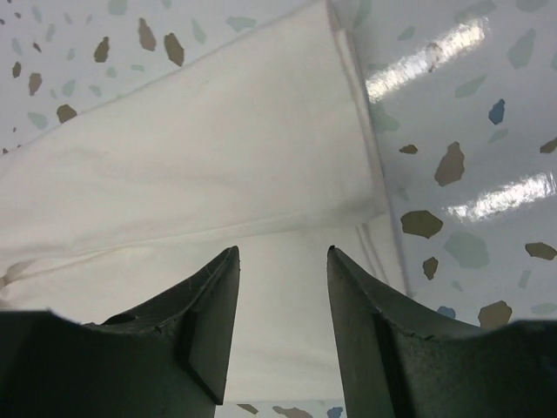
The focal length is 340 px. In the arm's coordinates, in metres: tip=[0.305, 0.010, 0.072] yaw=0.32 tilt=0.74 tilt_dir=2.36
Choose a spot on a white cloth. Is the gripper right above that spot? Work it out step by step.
White cloth: at (250, 144)
Going straight down, the gripper lands at: (322, 222)
Offset right in the image ≈ -0.046 m
Offset up in the image ≈ 0.045 m
Image right, in the arm's axes = (cos(yaw), sin(yaw)) = (cos(0.32), sin(0.32)) = (0.949, 0.315)
Image up, in the arm's axes = (-sin(yaw), cos(yaw)) = (-0.315, 0.949)
Move = offset right × image right + offset up × image up = -0.046 × (0.949, 0.315) + 0.045 × (-0.315, 0.949) = (-0.058, 0.028) m
Target = tip + move = (0.305, 0.010) + (-0.058, 0.028) = (0.247, 0.038) m
Distance to move = √((-0.058)² + 0.028²) = 0.064 m
Lined up (within 0.02 m)? 0.064 ≥ 0.02, so no
